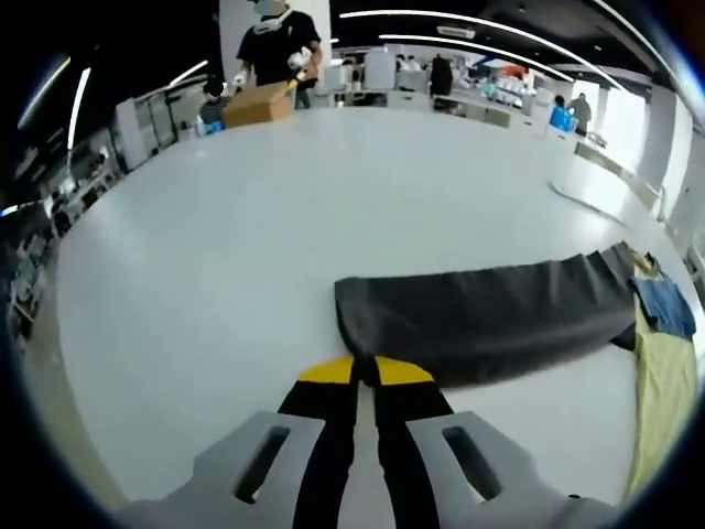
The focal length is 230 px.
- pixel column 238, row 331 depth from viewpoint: 0.170 metres.
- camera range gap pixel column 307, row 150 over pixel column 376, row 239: 0.209 metres.
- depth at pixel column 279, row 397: 0.131 metres.
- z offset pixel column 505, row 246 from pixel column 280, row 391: 0.081 metres.
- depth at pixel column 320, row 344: 0.163 metres.
